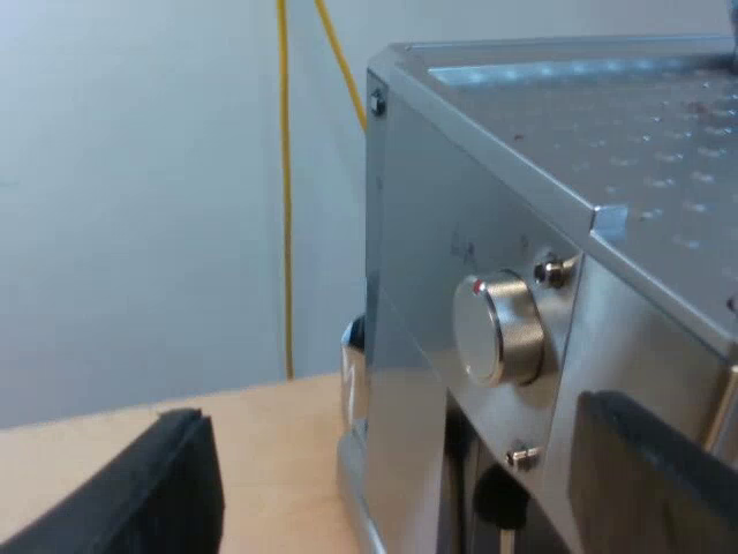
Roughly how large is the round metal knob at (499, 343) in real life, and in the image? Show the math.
Physical size ≈ 3.4 cm
Edges: (499, 277), (499, 382)
Size in the image = 382 - 277 = 105 px
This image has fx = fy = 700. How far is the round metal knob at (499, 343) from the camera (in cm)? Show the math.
Depth = focal length * physical size / size in the image = 700 * 3.4 / 105 = 22.7 cm
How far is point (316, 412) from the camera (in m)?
0.613
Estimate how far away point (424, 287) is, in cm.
31.4
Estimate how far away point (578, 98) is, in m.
0.289
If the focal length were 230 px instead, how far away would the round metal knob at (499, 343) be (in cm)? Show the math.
Depth = focal length * physical size / size in the image = 230 * 3.4 / 105 = 7.4 cm
